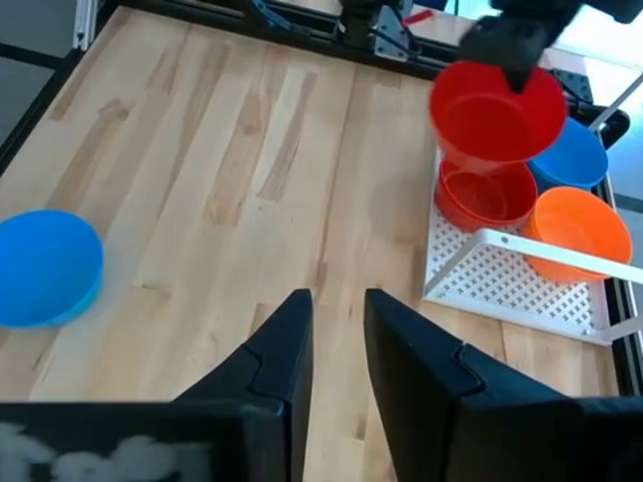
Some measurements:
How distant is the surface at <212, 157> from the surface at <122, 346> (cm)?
24.7 centimeters

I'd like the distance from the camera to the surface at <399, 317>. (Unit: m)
0.090 meters

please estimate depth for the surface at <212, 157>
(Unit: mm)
539 millimeters

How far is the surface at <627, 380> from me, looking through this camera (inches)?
18.8 inches

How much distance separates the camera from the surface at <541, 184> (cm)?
55.8 centimeters

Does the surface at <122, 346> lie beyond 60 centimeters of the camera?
no

